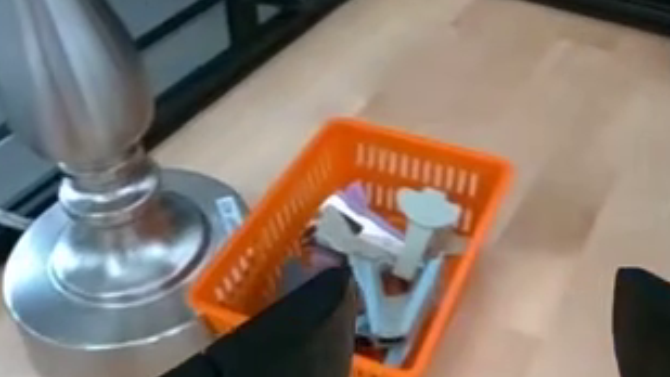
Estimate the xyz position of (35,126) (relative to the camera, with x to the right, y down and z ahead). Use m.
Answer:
(-0.121, -0.026, 0.302)

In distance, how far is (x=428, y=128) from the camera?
0.50 m

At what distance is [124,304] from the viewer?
1.127ft

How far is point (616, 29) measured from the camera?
1.974ft

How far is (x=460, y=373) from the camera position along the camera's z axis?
0.35 meters

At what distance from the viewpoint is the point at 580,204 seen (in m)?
0.43

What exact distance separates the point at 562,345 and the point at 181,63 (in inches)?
74.33

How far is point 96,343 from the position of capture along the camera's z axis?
1.103 feet

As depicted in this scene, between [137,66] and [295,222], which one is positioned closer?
[137,66]

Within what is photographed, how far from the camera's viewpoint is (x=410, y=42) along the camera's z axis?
59.5 cm

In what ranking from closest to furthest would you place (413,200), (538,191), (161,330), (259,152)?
(161,330)
(413,200)
(538,191)
(259,152)

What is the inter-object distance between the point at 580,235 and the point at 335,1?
33.1cm

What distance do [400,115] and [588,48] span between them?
19.2 centimetres

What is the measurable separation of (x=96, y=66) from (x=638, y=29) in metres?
0.49

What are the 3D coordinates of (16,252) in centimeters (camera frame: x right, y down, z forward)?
(-16.2, 3.3, 38.1)

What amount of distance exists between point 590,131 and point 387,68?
16.9 centimetres

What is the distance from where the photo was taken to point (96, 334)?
33.8 cm

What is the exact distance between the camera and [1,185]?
5.794ft

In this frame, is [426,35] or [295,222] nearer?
[295,222]

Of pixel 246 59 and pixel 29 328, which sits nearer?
pixel 29 328

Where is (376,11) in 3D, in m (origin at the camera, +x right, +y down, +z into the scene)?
(0.039, -0.161, 0.637)

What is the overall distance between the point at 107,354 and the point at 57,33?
146 mm

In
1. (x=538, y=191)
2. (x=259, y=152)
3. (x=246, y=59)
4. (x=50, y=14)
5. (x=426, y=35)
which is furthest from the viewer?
(x=426, y=35)
